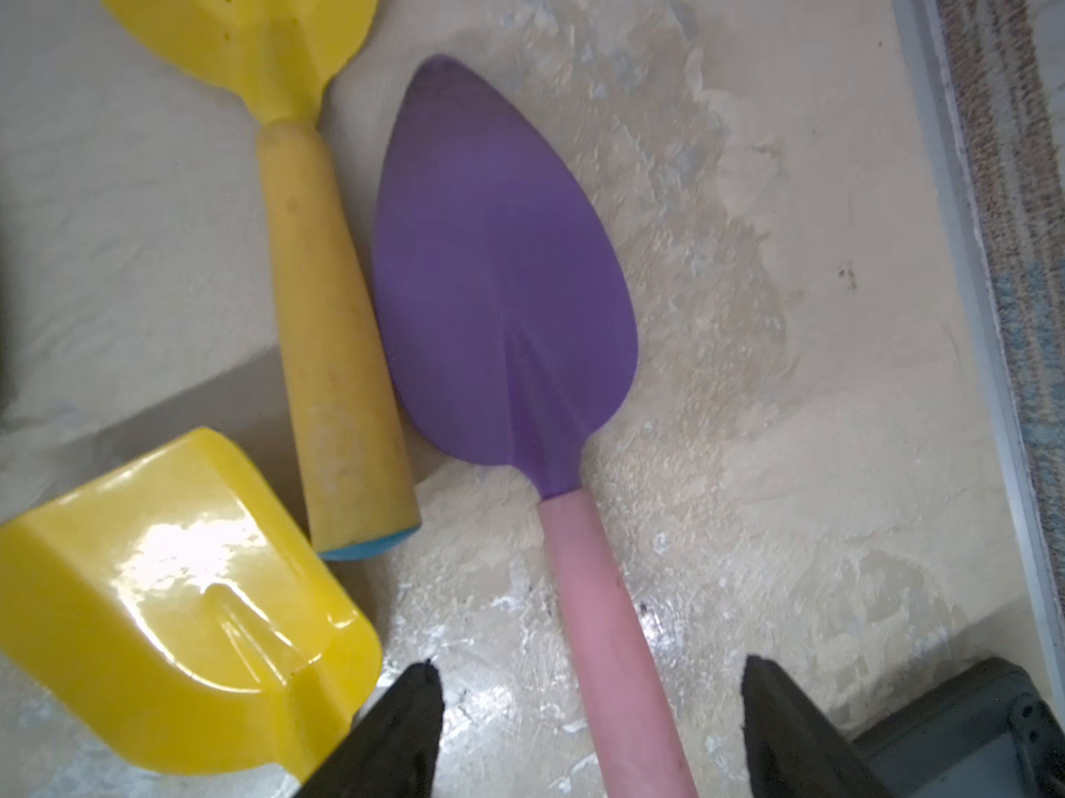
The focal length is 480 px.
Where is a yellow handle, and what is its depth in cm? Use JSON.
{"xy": [346, 420], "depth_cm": 11.8}
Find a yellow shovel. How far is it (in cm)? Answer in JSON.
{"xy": [265, 48], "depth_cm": 12.8}
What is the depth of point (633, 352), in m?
0.157
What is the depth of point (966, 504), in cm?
18.9
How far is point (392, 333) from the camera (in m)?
0.137
